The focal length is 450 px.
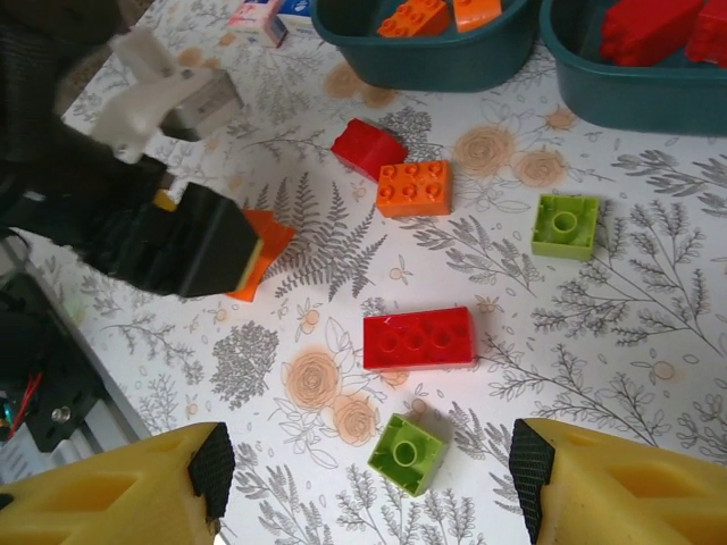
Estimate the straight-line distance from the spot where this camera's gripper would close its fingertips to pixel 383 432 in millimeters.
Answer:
159

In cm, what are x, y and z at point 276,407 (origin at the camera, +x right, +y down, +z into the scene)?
(-6.1, 9.2, 30.1)

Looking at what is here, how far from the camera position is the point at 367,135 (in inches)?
12.77

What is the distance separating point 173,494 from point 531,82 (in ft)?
1.079

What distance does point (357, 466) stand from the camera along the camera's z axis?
267 millimetres

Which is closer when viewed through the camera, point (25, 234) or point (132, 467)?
point (132, 467)

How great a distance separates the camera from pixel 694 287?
23.1 centimetres

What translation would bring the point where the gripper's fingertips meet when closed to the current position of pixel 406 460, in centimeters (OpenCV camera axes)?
(2.0, 6.6, 14.5)

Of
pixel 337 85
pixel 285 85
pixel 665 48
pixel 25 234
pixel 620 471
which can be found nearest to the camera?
pixel 620 471

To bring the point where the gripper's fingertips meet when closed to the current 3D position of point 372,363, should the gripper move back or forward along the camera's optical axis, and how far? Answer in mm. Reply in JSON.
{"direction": "forward", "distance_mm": 167}

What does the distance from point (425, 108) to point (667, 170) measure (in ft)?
0.549

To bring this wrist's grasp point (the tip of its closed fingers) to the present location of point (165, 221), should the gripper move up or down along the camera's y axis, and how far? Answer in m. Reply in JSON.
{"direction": "up", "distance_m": 0.061}

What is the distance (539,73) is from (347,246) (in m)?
0.183

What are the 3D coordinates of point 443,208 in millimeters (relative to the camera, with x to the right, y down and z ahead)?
(50, -42, 290)

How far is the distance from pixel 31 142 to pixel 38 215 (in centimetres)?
3.4

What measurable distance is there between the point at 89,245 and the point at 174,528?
0.199 metres

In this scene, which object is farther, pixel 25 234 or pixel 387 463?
pixel 25 234

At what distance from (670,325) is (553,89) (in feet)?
0.565

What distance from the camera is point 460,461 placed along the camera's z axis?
246mm

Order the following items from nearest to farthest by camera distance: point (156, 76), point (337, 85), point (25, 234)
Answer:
1. point (156, 76)
2. point (337, 85)
3. point (25, 234)

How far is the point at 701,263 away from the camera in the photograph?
0.234m

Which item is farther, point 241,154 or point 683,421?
point 241,154

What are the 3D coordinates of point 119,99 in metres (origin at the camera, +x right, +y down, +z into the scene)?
(-0.133, -0.093, 0.236)

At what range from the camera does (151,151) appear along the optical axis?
17.73 inches

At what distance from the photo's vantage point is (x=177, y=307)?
1.200 feet

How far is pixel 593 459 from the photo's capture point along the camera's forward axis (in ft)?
0.233

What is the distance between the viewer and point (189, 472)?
0.073m
